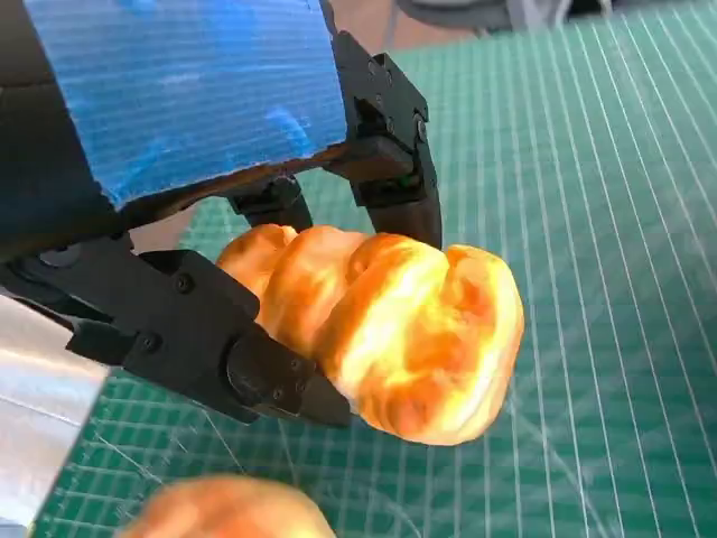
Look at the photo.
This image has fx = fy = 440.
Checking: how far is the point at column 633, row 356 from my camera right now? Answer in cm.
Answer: ~16.6 cm
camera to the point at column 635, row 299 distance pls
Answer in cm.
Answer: ~18.1 cm
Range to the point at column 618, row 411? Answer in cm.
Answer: ~15.5 cm
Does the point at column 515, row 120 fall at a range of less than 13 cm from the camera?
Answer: no
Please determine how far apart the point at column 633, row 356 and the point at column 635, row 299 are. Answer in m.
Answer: ~0.028 m
